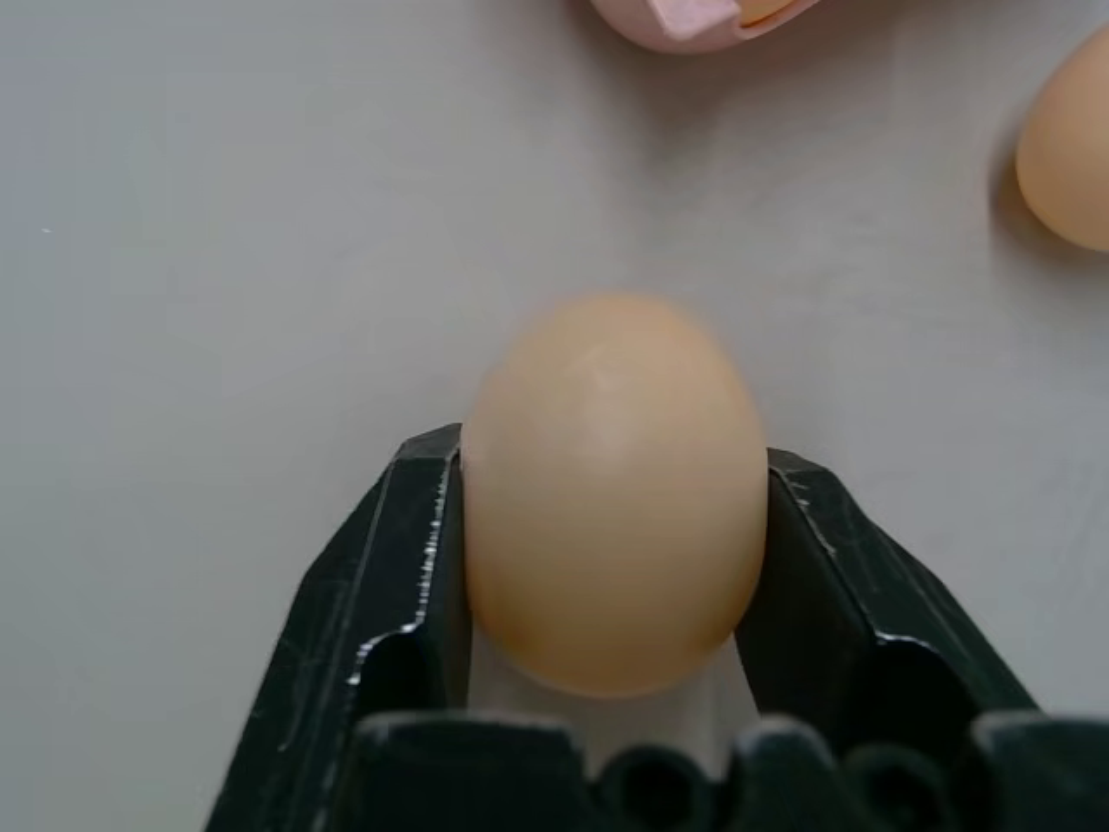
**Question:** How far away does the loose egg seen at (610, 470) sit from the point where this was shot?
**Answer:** approximately 70 mm

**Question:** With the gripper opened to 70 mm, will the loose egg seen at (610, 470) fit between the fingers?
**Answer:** yes

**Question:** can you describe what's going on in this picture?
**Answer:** a dark two-jawed gripper is holding a light brown egg over a plain grey surface. another similar egg is partly in view at the right edge, and part of a pink object with something orange-tan inside shows at the top.

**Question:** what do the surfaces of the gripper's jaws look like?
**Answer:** they're dark and scuffed, with light scratches and shiny worn spots along the edges.

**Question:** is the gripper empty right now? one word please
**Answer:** no

